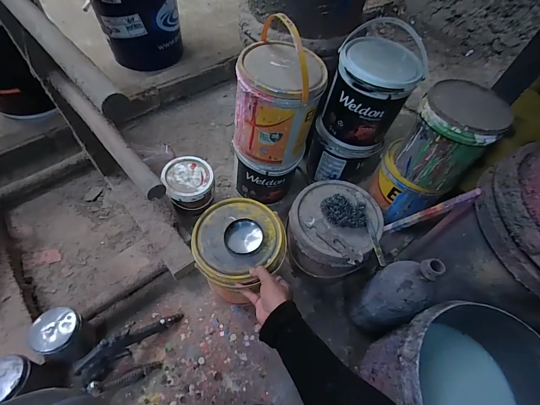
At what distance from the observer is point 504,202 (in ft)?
1.458

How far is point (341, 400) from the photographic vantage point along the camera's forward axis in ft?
1.157

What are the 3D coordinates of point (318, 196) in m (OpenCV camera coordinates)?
(0.106, -0.012, 0.638)

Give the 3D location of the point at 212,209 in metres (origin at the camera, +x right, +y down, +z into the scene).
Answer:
(-0.121, 0.016, 0.607)

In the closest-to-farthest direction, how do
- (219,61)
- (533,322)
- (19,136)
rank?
(533,322) → (19,136) → (219,61)

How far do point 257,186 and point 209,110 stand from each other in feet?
1.429

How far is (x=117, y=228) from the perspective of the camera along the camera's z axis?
0.780 meters

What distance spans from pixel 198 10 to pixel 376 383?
1605mm

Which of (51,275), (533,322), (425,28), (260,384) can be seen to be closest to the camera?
(533,322)

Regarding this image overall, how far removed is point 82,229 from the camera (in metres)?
0.776

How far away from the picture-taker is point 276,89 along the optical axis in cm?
52.2

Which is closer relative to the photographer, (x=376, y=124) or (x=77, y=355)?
(x=77, y=355)

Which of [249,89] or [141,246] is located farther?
[141,246]

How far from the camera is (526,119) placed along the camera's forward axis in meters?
0.585

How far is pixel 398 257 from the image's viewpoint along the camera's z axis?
0.775 meters

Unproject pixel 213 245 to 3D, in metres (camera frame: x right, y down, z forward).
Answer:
(-0.109, 0.083, 0.561)

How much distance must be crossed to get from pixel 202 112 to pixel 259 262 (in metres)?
0.709

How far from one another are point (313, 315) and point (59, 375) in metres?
0.575

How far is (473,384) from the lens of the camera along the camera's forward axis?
0.537 meters

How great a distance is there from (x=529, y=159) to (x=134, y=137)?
3.347 ft

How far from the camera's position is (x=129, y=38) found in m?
1.004

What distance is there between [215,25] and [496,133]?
4.097 ft
